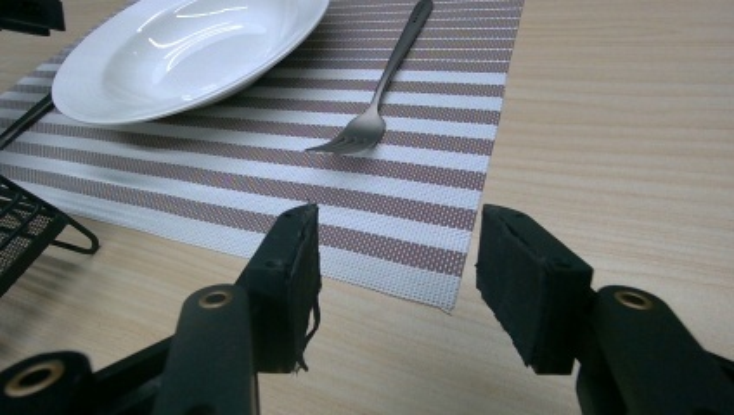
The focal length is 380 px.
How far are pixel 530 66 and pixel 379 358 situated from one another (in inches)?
7.39

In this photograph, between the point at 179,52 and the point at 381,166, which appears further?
the point at 179,52

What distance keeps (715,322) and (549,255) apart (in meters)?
0.103

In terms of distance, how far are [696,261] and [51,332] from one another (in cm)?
28.1

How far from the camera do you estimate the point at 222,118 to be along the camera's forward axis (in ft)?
0.842

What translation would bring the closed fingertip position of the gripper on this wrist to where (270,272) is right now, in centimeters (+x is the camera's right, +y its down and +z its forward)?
(-2.7, 0.6, -4.2)

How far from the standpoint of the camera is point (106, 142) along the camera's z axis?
27.0cm

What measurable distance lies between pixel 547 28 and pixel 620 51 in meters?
0.047

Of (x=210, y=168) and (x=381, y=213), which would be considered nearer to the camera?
(x=381, y=213)

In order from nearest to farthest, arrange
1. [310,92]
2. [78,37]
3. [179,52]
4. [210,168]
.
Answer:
[210,168] < [310,92] < [179,52] < [78,37]

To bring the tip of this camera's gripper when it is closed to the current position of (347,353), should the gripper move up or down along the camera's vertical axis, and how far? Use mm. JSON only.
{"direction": "down", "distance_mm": 50}

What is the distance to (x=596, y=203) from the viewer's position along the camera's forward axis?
0.161 metres

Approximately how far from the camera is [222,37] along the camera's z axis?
318 mm

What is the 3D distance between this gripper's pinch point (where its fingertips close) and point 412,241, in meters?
0.058

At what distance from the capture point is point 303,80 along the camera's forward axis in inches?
10.39

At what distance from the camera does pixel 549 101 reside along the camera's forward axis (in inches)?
7.99

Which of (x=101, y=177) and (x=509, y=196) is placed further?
(x=101, y=177)

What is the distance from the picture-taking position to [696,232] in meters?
0.145

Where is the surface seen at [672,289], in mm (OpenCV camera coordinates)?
(110, 30, 135)

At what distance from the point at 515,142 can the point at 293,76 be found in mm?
162

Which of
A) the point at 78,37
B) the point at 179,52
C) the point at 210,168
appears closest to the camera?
the point at 210,168

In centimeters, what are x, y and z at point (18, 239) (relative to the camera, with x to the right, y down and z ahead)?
(-16.9, 1.6, 18.2)

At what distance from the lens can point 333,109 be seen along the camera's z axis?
23.7 centimetres

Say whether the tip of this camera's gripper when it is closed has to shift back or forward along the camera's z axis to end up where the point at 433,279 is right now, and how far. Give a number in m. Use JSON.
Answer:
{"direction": "forward", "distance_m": 0.043}

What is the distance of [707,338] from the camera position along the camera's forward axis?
0.124 meters

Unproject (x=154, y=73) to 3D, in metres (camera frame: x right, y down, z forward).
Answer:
(-0.171, -0.108, 0.303)

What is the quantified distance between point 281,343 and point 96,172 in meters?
0.246
